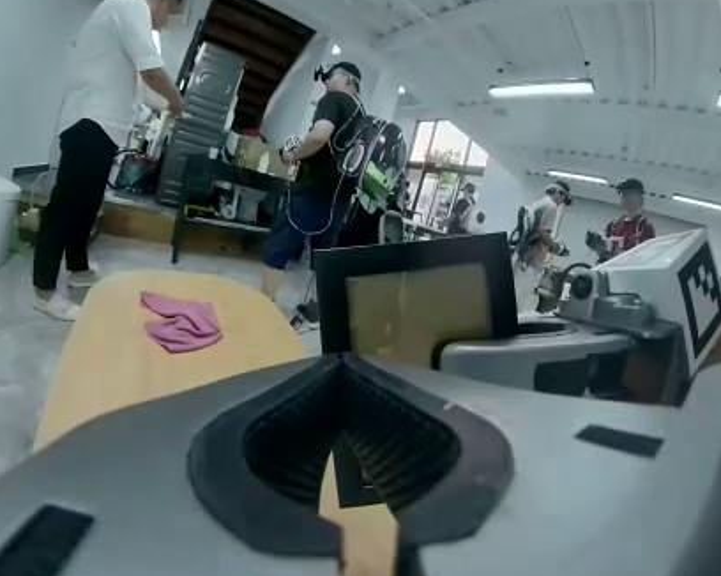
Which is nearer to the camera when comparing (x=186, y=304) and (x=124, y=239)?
(x=186, y=304)

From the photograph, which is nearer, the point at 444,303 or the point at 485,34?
the point at 444,303

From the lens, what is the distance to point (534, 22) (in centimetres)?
137.5

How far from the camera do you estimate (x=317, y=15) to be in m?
1.735

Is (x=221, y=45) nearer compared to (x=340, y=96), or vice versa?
(x=340, y=96)

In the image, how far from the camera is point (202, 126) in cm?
192.4

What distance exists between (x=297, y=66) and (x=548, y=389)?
12.990 ft

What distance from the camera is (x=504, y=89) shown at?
225.8 centimetres

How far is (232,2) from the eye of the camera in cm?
158.6

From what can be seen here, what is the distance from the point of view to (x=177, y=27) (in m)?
2.034

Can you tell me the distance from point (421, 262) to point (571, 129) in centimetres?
485.9

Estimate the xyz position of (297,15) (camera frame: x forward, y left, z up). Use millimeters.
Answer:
(1748, 590, 2702)

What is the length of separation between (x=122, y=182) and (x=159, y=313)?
9.126ft

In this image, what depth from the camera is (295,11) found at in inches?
66.71

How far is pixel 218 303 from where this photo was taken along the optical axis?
2.192 feet

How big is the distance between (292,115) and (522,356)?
3384 mm

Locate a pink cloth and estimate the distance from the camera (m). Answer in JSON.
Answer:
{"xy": [184, 322], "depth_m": 0.502}

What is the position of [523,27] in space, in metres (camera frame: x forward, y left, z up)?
(1.488, -1.572, 2.215)
